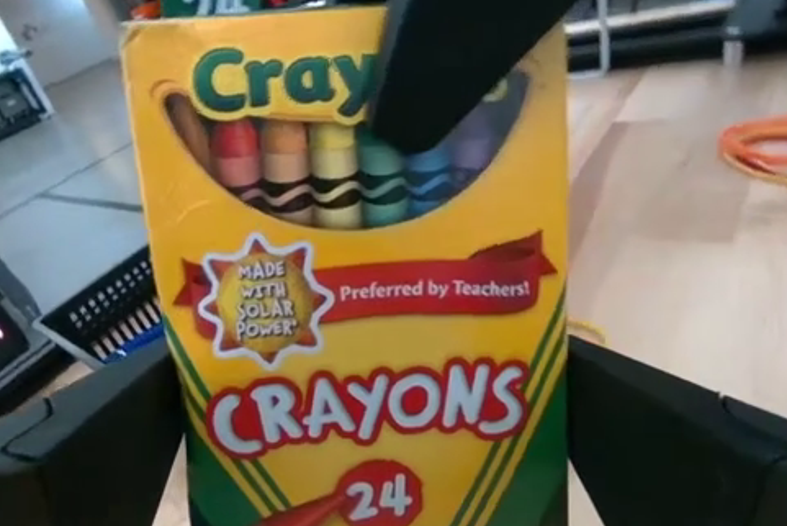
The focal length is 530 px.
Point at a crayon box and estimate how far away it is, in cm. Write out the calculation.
Position in the image: (359, 263)
Edge pixels: (160, 292), (565, 268)
Span in pixels = √((565 − 160)² + (292 − 268)²) = 406 px
Real span ≈ 6.4 cm
Depth = focal length × real span / span in pixels = 530 × 6.4 / 406 = 8.4 cm
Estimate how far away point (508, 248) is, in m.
0.082
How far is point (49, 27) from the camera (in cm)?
337.2
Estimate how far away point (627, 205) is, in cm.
31.0
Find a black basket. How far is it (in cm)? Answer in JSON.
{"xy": [105, 321], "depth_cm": 34.2}
